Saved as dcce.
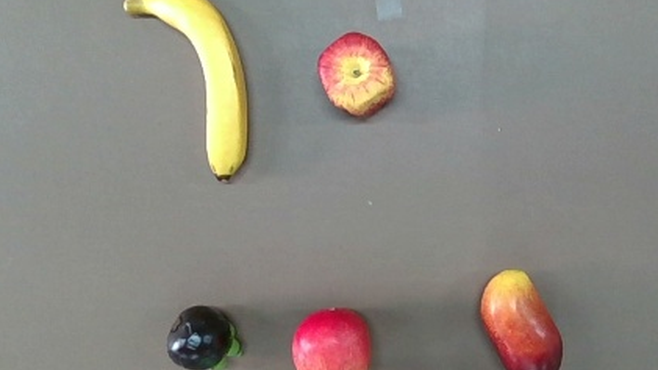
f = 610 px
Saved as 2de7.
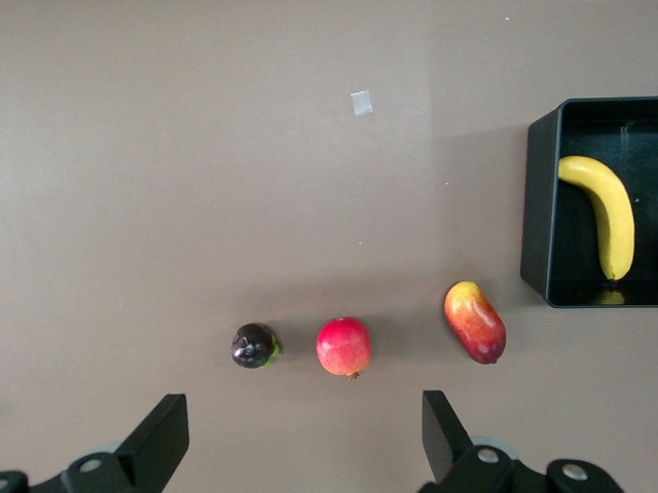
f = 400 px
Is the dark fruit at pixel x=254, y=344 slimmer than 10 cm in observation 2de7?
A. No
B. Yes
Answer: B.
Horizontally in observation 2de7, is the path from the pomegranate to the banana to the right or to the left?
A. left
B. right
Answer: B.
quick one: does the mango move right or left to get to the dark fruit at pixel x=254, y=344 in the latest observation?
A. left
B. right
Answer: A.
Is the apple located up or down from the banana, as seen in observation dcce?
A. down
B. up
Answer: A.
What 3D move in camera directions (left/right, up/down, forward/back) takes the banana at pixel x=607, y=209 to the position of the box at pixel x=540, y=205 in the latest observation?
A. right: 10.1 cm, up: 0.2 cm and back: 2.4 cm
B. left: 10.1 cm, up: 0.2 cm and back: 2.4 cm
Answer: B.
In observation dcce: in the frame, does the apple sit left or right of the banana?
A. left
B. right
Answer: B.
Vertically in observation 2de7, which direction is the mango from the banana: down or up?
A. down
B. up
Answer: A.
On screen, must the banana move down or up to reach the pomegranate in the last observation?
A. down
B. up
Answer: A.
